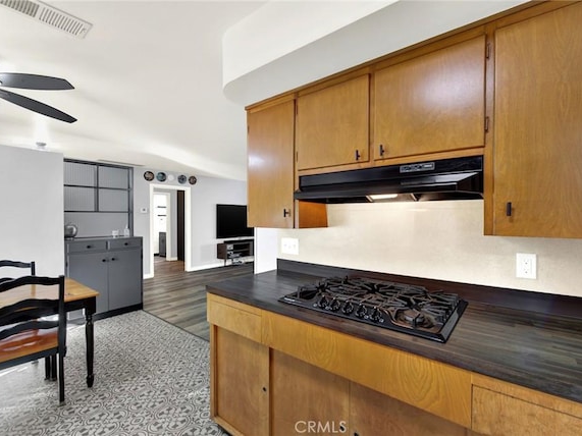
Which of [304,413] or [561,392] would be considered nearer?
[561,392]

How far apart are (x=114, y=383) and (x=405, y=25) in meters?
3.19

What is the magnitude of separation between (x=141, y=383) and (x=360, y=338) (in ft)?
7.12

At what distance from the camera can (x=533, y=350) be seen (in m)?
0.94

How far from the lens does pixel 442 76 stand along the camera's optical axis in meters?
1.24

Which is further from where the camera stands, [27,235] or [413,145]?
[27,235]

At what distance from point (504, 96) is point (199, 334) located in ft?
11.4

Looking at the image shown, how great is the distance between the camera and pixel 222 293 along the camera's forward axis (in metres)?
1.73

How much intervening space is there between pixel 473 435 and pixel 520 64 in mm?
1383

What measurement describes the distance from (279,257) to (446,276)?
1236 millimetres

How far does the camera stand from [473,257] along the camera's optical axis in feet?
4.76

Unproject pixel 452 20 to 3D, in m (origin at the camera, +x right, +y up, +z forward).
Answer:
(0.66, 0.81, 1.13)

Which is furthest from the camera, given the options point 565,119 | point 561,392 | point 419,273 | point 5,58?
point 5,58

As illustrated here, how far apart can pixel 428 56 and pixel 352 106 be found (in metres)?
0.42

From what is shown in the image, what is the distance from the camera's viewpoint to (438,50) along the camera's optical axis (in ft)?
4.11

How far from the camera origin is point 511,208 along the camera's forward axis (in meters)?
1.10

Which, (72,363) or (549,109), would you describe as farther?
(72,363)

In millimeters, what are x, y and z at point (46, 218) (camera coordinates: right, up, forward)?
(-2978, -6, 3525)

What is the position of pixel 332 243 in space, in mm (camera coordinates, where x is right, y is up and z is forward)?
(303, -187, 2007)

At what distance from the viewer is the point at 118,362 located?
2.74 m

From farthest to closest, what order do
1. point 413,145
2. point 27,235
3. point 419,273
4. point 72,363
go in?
point 27,235
point 72,363
point 419,273
point 413,145

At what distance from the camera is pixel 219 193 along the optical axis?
748 centimetres

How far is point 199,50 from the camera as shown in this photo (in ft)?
6.43
